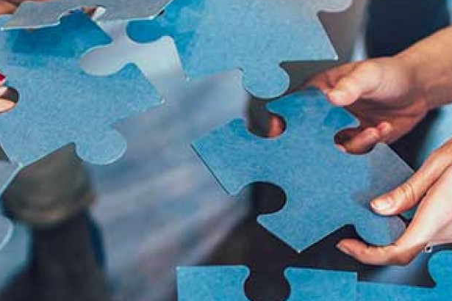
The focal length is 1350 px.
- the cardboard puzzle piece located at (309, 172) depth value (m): 1.31
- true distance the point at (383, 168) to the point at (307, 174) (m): 0.08
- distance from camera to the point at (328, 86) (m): 1.40
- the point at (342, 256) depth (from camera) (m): 1.28
